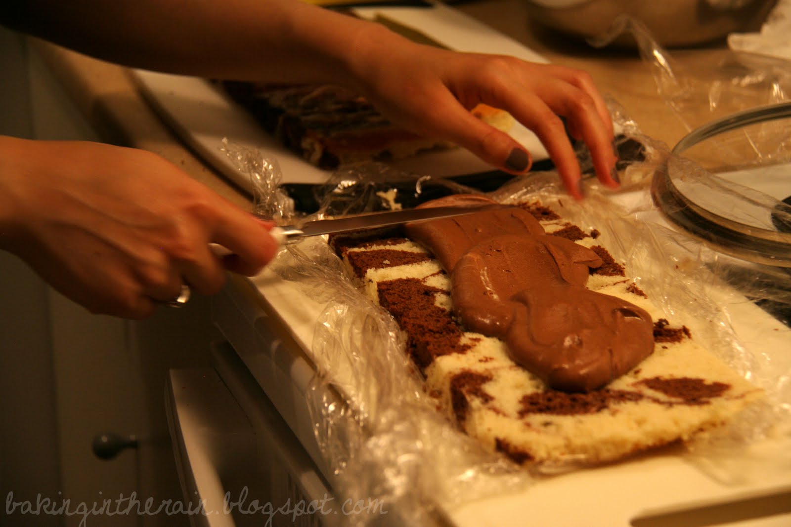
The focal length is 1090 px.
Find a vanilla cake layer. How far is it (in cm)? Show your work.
Location: (519, 393)
Endpoints: (335, 245), (718, 425)
Span in pixels = √((718 - 335)² + (425 - 245)²) = 423 px
True span ≈ 19.8 cm
Depth = focal length × true span / span in pixels = 1090 × 19.8 / 423 = 51.0 cm
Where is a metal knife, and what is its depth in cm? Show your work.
Location: (377, 220)
Endpoints: (275, 234), (512, 205)
Span in pixels = √((512 - 275)² + (234 - 205)²) = 239 px
True span ≈ 13.6 cm
Depth = focal length × true span / span in pixels = 1090 × 13.6 / 239 = 62.0 cm
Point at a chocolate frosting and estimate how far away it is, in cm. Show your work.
Location: (535, 297)
Endpoints: (425, 205), (630, 368)
Span in pixels = √((630 - 425)² + (368 - 205)²) = 262 px
True span ≈ 13.0 cm
Depth = focal length × true span / span in pixels = 1090 × 13.0 / 262 = 54.1 cm
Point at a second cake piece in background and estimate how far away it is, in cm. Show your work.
Location: (337, 124)
Endpoints: (223, 88), (505, 131)
Span in pixels = √((505 - 223)² + (131 - 88)²) = 285 px
True span ≈ 21.3 cm
Depth = focal length × true span / span in pixels = 1090 × 21.3 / 285 = 81.5 cm
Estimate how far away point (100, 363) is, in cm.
86.6
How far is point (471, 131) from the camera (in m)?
0.703
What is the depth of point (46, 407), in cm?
94.9
